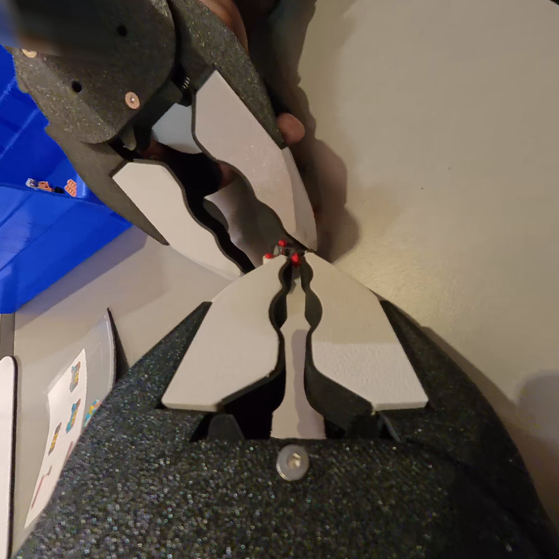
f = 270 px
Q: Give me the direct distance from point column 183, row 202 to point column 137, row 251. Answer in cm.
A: Roughly 15.5 cm in a straight line.
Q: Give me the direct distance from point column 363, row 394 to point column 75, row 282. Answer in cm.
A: Roughly 35.4 cm in a straight line.
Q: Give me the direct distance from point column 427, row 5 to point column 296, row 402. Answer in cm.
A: Roughly 24.4 cm in a straight line.
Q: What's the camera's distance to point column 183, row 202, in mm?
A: It's about 139 mm away.
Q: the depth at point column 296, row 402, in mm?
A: Around 153 mm.
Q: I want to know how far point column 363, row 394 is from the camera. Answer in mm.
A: Estimated at 64 mm.
